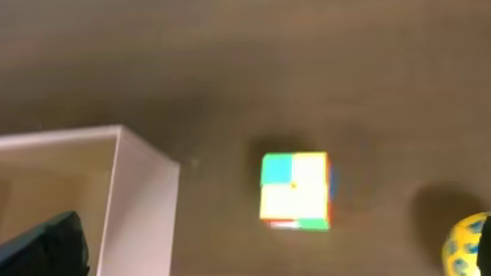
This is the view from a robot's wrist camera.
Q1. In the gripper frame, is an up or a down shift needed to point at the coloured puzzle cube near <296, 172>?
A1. down

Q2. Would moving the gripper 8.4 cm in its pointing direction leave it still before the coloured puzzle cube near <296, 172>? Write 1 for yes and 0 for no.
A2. 1

